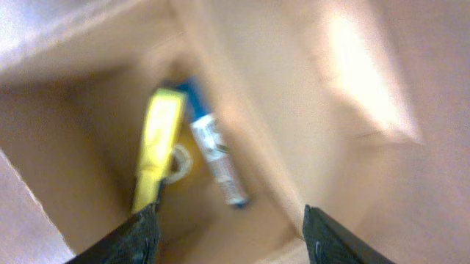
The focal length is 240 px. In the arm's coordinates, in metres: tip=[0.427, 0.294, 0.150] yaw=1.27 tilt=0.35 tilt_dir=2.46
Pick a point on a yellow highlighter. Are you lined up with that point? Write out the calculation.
Yellow highlighter: at (165, 108)
Going straight down, the gripper lands at: (213, 152)
Gap right in the image ≈ -0.041 m
Gap up in the image ≈ 0.042 m
Image right, in the arm's axes = (cos(yaw), sin(yaw)) = (cos(1.27), sin(1.27)) = (0.296, 0.955)
Image up, in the arm's axes = (-sin(yaw), cos(yaw)) = (-0.955, 0.296)
Move = gap right · image right + gap up · image up = -0.041 · (0.296, 0.955) + 0.042 · (-0.955, 0.296) = (-0.052, -0.027) m
Target = tip + move = (0.427, 0.294) + (-0.052, -0.027) = (0.375, 0.267) m
Distance to move = √((-0.052)² + (-0.027)²) = 0.059 m
Lined up (within 0.02 m)? 0.059 ≥ 0.02, so no
